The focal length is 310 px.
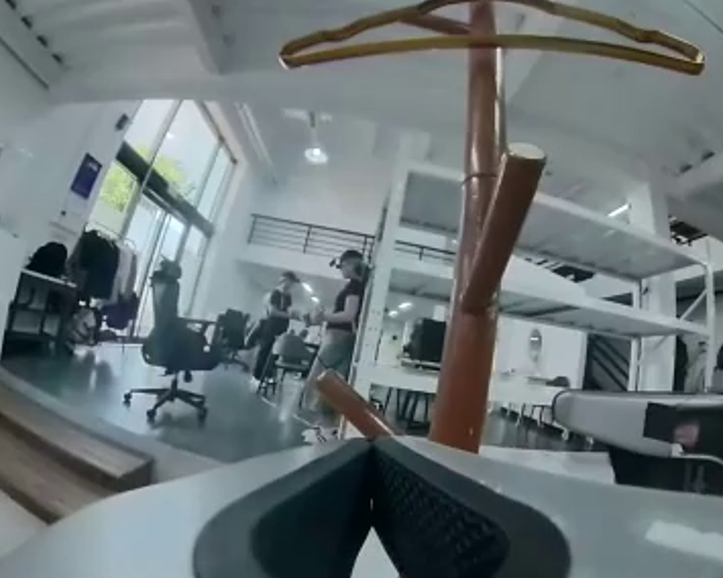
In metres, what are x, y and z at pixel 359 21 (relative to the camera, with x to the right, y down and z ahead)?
(-0.005, -0.274, 0.254)

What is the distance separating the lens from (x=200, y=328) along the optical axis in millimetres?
2354

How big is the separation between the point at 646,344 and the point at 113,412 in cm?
377.3

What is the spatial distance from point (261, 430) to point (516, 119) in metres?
3.059

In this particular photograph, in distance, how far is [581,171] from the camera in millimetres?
2028

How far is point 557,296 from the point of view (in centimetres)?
118.2

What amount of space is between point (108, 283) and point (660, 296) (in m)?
5.398

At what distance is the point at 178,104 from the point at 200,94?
300.4 centimetres

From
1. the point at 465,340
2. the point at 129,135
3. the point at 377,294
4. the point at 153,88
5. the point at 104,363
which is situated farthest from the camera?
the point at 129,135

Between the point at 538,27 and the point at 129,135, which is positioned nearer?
the point at 538,27

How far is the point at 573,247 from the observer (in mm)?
1624

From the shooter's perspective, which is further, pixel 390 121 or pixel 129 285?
pixel 129 285

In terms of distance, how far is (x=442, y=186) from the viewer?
1305 mm

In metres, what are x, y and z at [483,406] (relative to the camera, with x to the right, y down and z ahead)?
(0.077, 0.075, 0.181)

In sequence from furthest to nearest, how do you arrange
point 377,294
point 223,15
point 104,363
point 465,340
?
point 104,363 > point 223,15 > point 377,294 > point 465,340

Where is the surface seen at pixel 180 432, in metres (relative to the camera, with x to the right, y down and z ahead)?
(-1.207, 0.957, 1.797)

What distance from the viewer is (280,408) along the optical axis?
3.034 m

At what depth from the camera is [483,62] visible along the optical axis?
8.84 inches

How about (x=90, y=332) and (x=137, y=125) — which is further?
(x=137, y=125)

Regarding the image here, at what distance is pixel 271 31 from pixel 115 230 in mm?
3406

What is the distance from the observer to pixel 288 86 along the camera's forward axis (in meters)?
1.930

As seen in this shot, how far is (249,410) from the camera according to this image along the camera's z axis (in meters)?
2.701
